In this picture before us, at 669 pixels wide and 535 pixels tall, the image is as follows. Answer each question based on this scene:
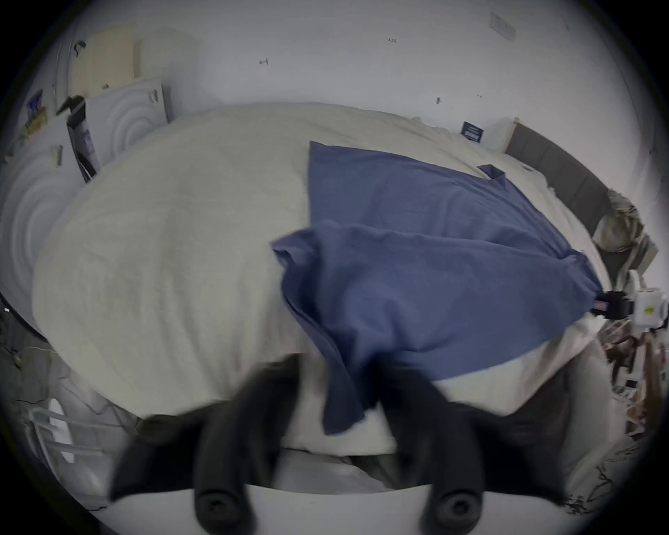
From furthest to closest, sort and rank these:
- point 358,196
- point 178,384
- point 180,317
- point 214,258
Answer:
point 358,196 → point 214,258 → point 180,317 → point 178,384

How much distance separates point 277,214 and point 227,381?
155mm

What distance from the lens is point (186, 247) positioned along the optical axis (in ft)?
0.503

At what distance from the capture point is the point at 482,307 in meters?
0.172

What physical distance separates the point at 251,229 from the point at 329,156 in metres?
0.184

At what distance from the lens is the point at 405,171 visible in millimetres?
280

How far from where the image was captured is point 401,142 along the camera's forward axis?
1.281ft

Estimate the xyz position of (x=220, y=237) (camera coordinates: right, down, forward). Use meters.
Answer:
(-0.107, -0.028, 0.165)

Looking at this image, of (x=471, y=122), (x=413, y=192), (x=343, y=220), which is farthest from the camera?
(x=471, y=122)

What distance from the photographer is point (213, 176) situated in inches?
8.87

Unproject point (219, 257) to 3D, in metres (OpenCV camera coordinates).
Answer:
(-0.099, -0.009, 0.152)

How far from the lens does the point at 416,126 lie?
615mm

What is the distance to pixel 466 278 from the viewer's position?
0.619 ft

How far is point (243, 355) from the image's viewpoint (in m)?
0.113

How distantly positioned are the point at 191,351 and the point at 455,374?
0.211 metres

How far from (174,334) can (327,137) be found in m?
0.402

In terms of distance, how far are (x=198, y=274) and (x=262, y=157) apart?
0.707ft

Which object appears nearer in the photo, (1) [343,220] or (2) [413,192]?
(1) [343,220]

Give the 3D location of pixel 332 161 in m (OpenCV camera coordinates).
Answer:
(-0.003, -0.160, 0.269)

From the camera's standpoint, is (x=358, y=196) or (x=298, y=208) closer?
(x=298, y=208)

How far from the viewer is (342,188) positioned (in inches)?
8.96

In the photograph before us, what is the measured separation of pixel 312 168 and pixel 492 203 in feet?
1.146

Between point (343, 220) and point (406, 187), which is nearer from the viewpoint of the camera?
point (343, 220)
